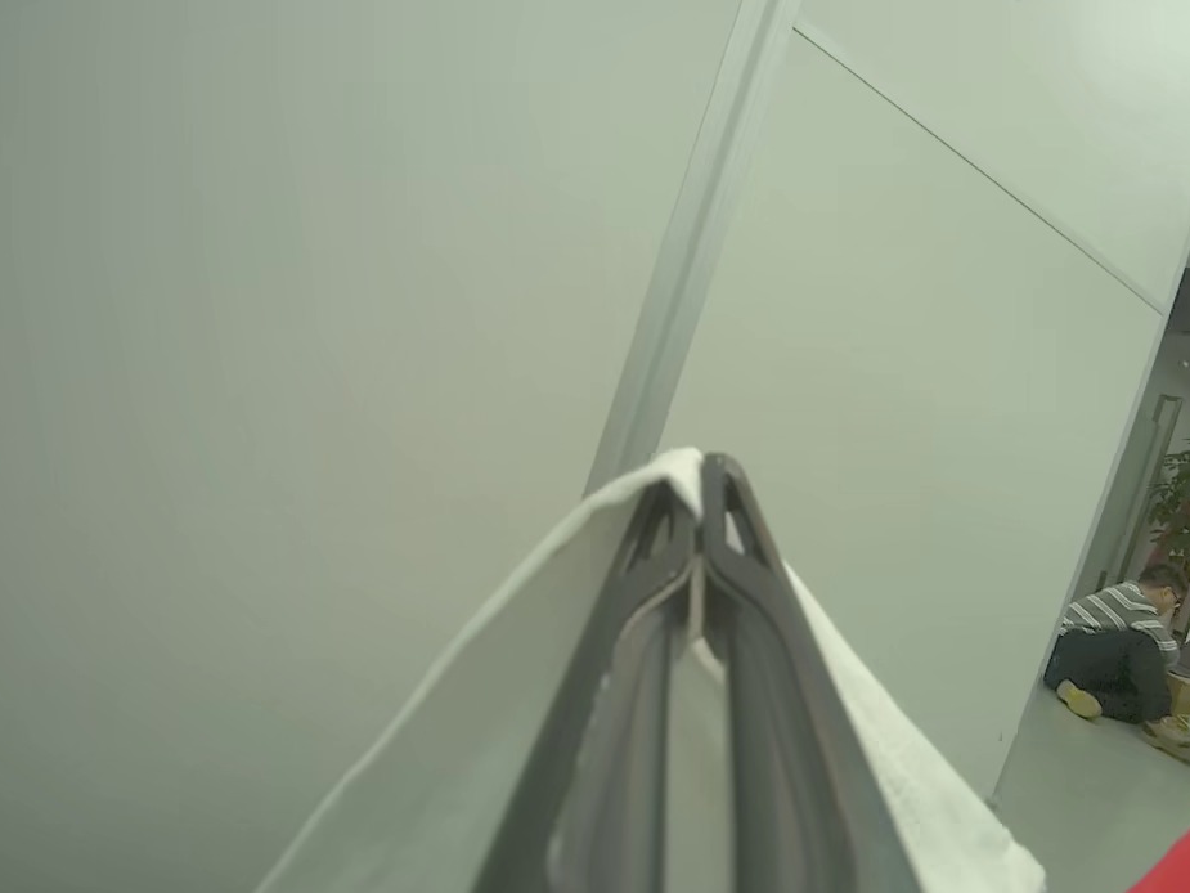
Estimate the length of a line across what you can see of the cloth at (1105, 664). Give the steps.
Physical size ≈ 33.7 cm
Edges: (1104, 631), (1108, 715)
Apparent size = sqrt((1108 - 1104)^2 + (715 - 631)^2) = 84 px
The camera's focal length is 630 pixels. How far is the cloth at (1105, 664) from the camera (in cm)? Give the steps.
Depth = focal length * physical size / apparent size = 630 * 33.7 / 84 = 252.8 cm
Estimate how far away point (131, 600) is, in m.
0.450
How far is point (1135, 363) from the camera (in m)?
0.929
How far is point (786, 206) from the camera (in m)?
0.624
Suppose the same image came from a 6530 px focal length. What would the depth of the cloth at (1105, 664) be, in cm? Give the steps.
Depth = focal length * physical size / apparent size = 6530 * 33.7 / 84 = 2619.8 cm
